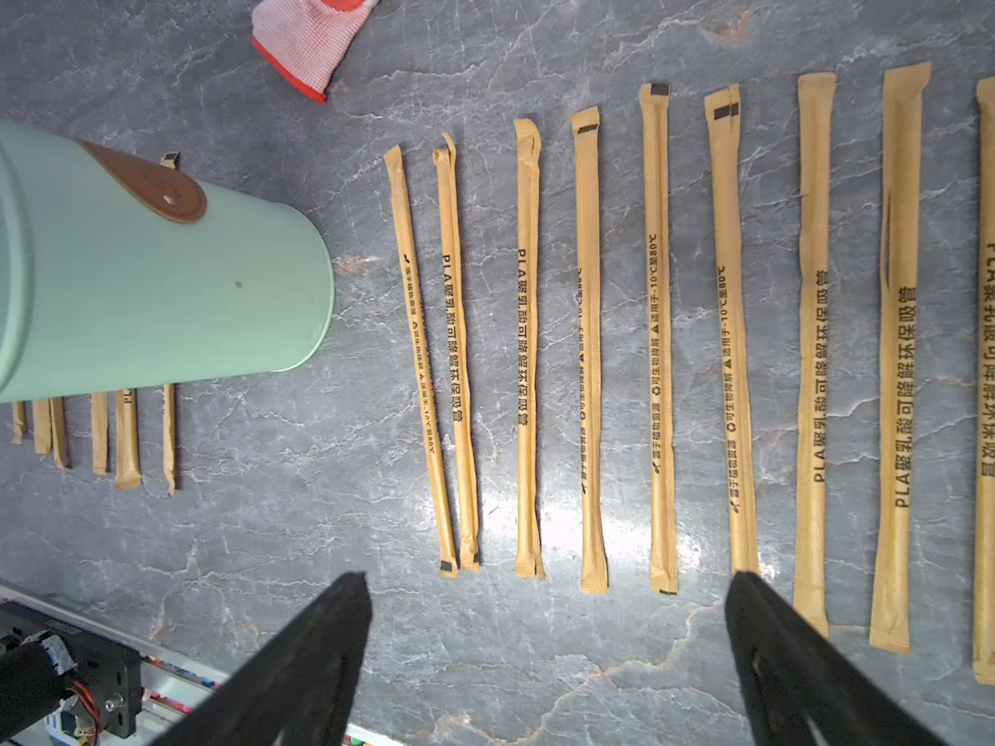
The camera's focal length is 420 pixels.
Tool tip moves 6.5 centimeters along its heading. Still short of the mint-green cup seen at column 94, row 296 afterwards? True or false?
true
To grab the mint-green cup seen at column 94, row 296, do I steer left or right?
left
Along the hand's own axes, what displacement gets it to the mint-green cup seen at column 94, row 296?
left: 17.2 centimeters, up: 3.8 centimeters, forward: 8.9 centimeters
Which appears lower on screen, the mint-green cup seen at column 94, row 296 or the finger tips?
the finger tips
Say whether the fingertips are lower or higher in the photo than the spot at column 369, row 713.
higher
